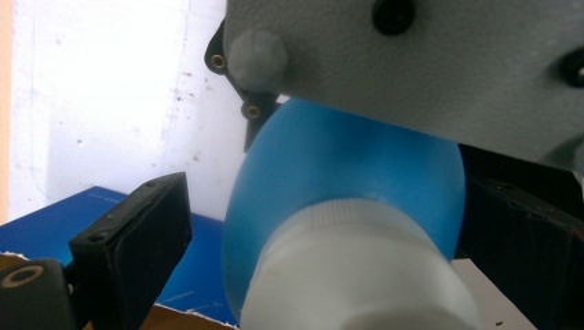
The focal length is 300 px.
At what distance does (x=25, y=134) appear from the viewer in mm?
389

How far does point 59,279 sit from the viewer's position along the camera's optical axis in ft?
0.187

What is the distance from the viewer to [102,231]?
0.222ft

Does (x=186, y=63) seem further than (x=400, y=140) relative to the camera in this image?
Yes

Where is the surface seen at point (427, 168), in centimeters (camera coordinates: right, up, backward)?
(3.4, -0.1, -7.4)

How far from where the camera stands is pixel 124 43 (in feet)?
1.148

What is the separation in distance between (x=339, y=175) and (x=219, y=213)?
0.356 meters

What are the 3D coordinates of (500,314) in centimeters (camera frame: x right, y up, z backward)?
(28.7, -20.6, -40.9)

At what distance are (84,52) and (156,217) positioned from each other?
0.378m

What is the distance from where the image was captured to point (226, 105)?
0.362 m

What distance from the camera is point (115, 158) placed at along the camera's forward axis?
0.390 m

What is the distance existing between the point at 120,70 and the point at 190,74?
0.286 ft

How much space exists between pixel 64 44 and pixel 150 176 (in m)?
0.186

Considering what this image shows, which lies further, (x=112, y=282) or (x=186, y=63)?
(x=186, y=63)

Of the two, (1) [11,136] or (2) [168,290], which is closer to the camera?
(2) [168,290]

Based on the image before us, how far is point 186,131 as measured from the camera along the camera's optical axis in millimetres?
374

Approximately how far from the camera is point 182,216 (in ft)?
0.319
